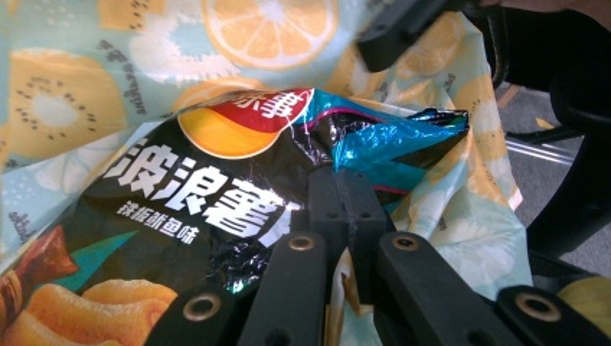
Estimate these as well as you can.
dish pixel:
no dish visible
true distance the chip bag at [216, 209] to the spot at pixel [422, 149]:
7.9 cm
